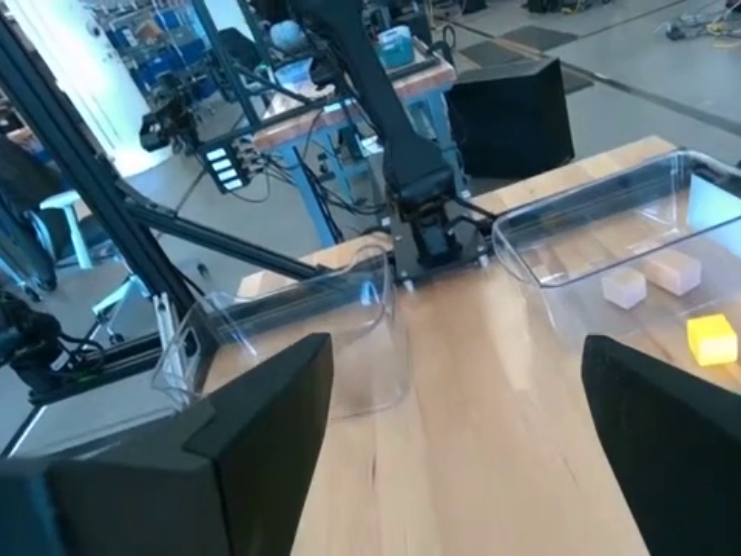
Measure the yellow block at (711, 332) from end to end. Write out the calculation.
Physical span ≈ 4.2 cm
Endpoints: (708, 315), (717, 364)
Span in pixels = √((717 - 708)² + (364 - 315)²) = 50 px
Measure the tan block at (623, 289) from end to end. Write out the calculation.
Physical span ≈ 4.1 cm
Endpoints: (623, 267), (623, 308)
Span in pixels = 308 - 267 = 41 px
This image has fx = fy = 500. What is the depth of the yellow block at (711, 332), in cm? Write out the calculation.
Distance from the camera = focal length · physical span / span in pixels = 500 · 4.2 / 50 = 42.0 cm
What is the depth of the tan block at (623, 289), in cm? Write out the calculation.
Distance from the camera = focal length · physical span / span in pixels = 500 · 4.1 / 41 = 50.0 cm
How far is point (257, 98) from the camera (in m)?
1.991
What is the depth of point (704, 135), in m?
2.469
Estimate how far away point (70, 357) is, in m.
0.735
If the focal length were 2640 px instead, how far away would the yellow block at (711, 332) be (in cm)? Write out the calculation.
Distance from the camera = focal length · physical span / span in pixels = 2640 · 4.2 / 50 = 221.8 cm
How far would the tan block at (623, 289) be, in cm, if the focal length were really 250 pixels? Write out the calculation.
Distance from the camera = focal length · physical span / span in pixels = 250 · 4.1 / 41 = 25.0 cm
